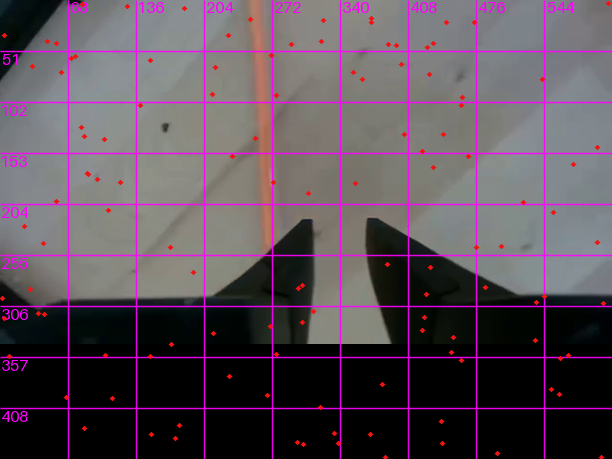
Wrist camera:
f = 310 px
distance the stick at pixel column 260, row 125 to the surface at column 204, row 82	0.04 m
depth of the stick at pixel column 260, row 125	0.17 m
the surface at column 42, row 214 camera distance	0.18 m
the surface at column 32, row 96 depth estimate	0.16 m
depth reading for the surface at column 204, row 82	0.16 m
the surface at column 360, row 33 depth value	0.16 m
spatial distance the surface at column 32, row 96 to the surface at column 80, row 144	0.03 m
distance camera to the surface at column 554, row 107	0.16 m
